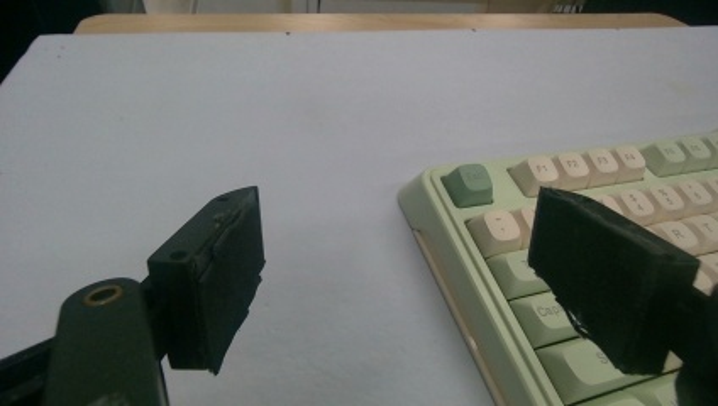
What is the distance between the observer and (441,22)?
42.1cm

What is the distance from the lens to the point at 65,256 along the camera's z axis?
15.9 cm

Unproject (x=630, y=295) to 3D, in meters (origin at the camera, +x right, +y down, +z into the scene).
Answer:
(0.051, 0.017, 0.069)

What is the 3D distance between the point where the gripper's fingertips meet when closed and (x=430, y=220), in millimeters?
65

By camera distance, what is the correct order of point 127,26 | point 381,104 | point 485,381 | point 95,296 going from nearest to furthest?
point 95,296
point 485,381
point 381,104
point 127,26

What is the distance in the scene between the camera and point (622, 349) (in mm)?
70

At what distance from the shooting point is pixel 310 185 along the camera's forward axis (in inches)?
8.13

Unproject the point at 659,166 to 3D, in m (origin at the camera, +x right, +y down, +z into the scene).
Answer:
(0.162, -0.020, 0.196)

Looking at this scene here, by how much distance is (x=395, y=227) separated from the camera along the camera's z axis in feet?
0.631

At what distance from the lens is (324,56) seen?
0.317 m

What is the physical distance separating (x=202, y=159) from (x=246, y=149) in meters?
0.026

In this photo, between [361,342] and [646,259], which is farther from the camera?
[361,342]

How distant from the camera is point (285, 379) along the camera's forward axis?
0.438 feet

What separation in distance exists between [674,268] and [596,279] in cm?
1.5

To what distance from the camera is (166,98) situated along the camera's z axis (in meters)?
0.247

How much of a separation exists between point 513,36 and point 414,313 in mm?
354

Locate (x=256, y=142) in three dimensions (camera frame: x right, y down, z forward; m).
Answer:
(-0.063, -0.037, 0.225)

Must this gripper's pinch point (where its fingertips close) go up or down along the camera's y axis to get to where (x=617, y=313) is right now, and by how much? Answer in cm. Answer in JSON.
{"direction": "down", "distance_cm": 2.0}

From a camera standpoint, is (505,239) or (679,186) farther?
(679,186)

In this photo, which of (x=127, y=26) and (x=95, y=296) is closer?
(x=95, y=296)

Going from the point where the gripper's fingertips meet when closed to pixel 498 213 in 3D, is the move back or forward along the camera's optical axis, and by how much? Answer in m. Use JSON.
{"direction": "forward", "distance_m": 0.043}

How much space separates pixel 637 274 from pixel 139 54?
0.338 metres

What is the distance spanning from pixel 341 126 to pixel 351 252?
104 mm

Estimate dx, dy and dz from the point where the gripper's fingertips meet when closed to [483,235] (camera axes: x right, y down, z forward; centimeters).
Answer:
(4.1, 1.2, 4.0)

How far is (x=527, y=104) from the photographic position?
11.62 inches

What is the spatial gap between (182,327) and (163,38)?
32.3 cm

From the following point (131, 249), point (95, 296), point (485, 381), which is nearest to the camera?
point (95, 296)
